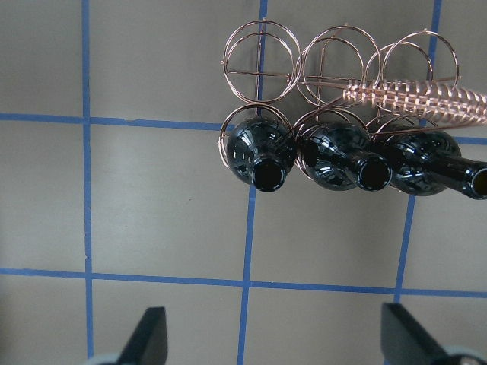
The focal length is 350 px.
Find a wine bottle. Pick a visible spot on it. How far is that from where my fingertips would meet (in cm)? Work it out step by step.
Where the fingertips would meet: at (271, 309), depth ≈ 16.0 cm
Wine bottle: at (261, 144), depth ≈ 33.2 cm
Ahead = object depth - fingertip depth = 33.2 - 16.0 = 17.2 cm
Right of the fingertips ≈ 0.4 cm
Down from the fingertips ≈ -9.3 cm
Distance = sqrt(ahead^2 + right^2 + down^2) = sqrt(17.2^2 + 0.4^2 + (-9.3)^2) = 19.6 cm
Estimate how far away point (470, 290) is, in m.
0.555
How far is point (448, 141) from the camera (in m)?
0.346
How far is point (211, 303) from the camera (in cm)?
55.9
